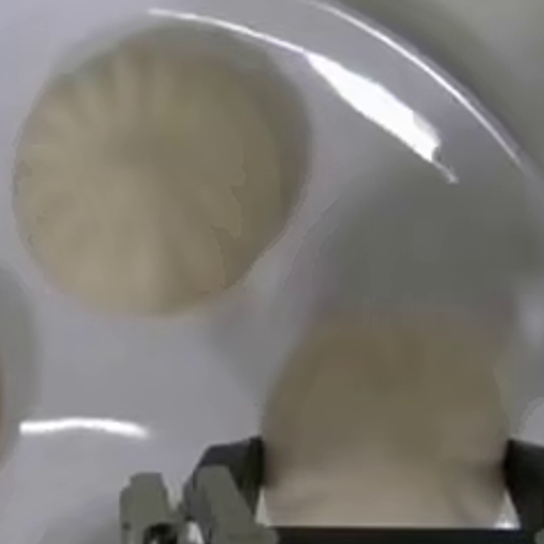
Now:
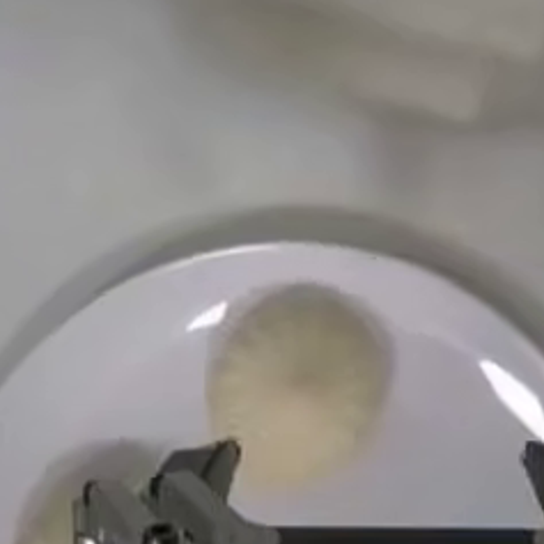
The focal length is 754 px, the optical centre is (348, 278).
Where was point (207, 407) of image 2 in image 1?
[13, 185]
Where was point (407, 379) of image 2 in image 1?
[297, 169]
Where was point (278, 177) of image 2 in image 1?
out of view
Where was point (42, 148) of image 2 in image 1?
out of view
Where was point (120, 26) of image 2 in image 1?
out of view
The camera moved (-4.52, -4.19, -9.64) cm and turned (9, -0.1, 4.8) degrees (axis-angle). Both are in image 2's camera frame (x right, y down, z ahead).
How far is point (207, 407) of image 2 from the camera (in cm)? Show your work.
Match in image 1: (13, 185)
Lens distortion: small
Corrected for the turn = (13, 185) rotated by (-9, 0.1, -4.8) degrees = (14, 332)
Parallax in x = 14 - 207 = -193 px
Pixels from centre = 14 - 348 = -334 px
Depth = (focal length × move right - pixels from centre × move ahead) / parallax = (754 × (-4.52) - (-334) × (-9.64)) / (-193) = (-3408.08 - 3219.76) / (-193) = -6627.84 / (-193) = 34.3 cm
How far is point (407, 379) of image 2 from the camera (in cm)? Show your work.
Match in image 1: (297, 169)
Lens distortion: small
Corrected for the turn = (297, 169) rotated by (-9, 0.1, -4.8) degrees = (295, 293)
Parallax in x = 295 - 407 = -112 px
Pixels from centre = 295 - 348 = -53 px
Depth = (focal length × move right - pixels from centre × move ahead) / parallax = (754 × (-4.52) - (-53) × (-9.64)) / (-112) = (-3408.08 - 510.92) / (-112) = -3919 / (-112) = 35.0 cm
